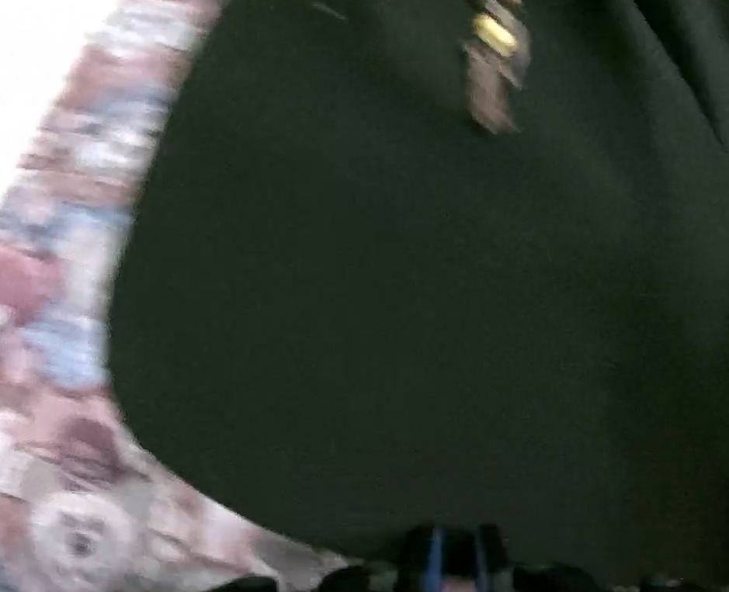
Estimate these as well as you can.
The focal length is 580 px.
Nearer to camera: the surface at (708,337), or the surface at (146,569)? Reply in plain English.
the surface at (146,569)
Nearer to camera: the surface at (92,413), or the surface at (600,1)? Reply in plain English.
the surface at (92,413)
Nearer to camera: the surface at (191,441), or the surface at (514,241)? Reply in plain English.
the surface at (191,441)
